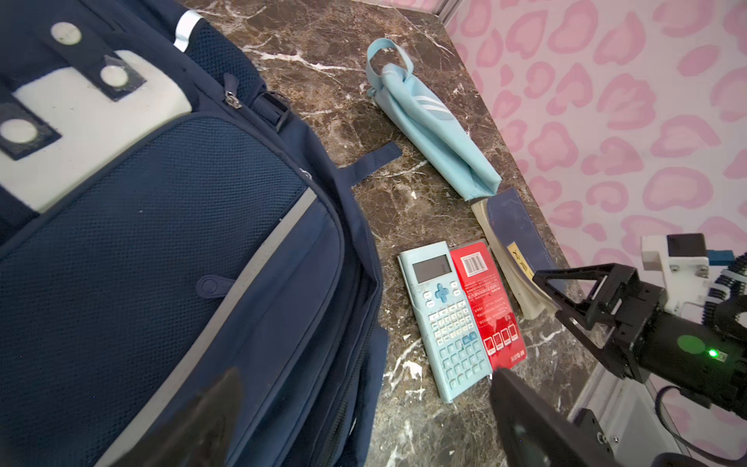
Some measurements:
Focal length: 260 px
Question: Which horizontal way, in image terms, does the calculator near (x=455, y=349) need to be moved to align with the gripper?
[A] left [B] right
Answer: [A]

Question: Without moving the gripper, would the light blue pouch near (x=408, y=102) need to be moved left to get in line with it?
[A] Yes [B] No
Answer: [A]

Question: The light blue pouch near (x=408, y=102) won't move. To reach it, does the calculator near (x=455, y=349) go up or down in the image?
[A] up [B] down
Answer: [A]

